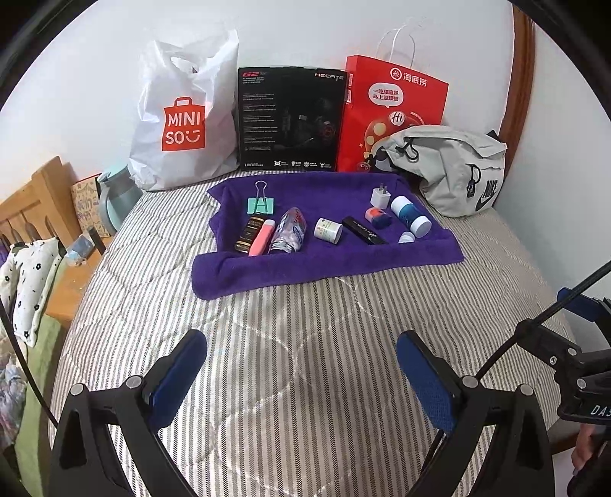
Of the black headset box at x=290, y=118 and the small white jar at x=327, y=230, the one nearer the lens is the small white jar.
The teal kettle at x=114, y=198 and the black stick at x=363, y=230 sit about 21.1 inches from each other.
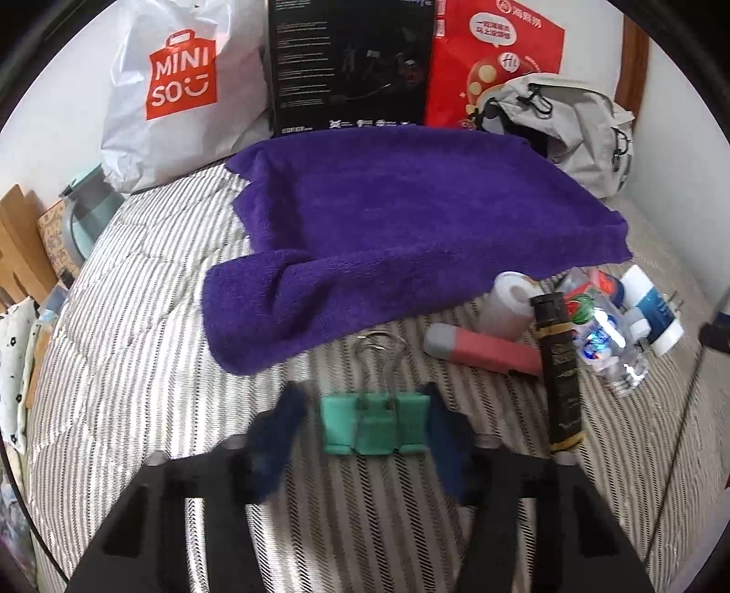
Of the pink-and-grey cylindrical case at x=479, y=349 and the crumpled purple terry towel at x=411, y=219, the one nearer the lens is the pink-and-grey cylindrical case.
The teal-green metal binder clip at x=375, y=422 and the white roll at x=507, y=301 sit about 3.2 inches from each other.
